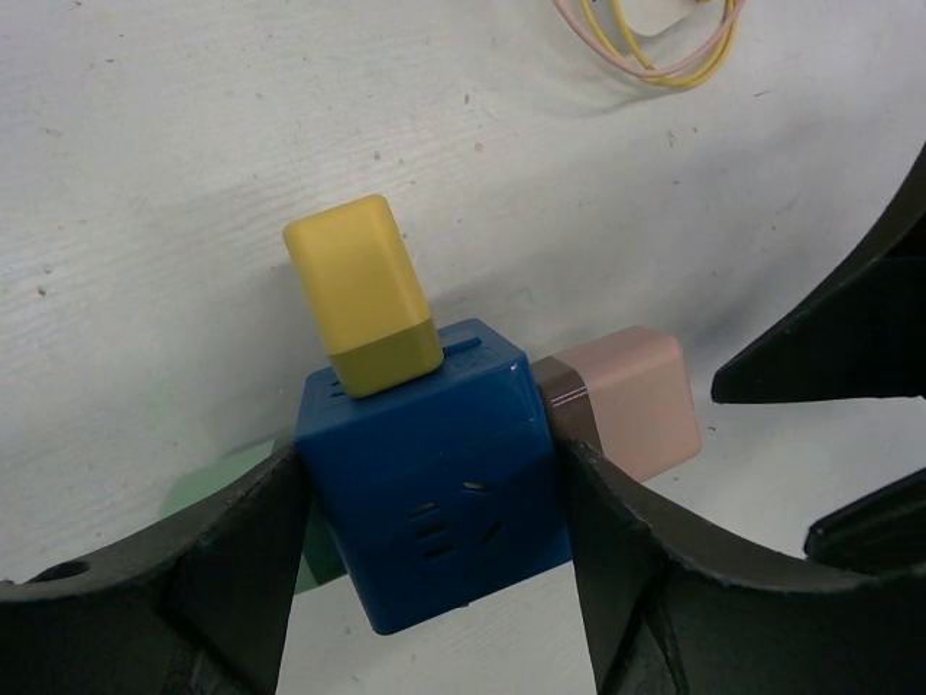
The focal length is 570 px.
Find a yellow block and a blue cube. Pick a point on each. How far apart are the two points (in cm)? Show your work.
Yellow block: at (349, 254), depth ≈ 12.7 cm
Blue cube: at (431, 469), depth ≈ 13.2 cm
Difference in the image plane ≈ 5.3 cm
Depth difference = 13.2 - 12.7 = 0.5 cm
Distance = √(difference in the image plane² + depth difference²) = √(5.3² + 0.5²) = 5.3 cm
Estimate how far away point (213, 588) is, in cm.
8.3
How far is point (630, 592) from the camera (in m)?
0.09
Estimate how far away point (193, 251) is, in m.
0.19
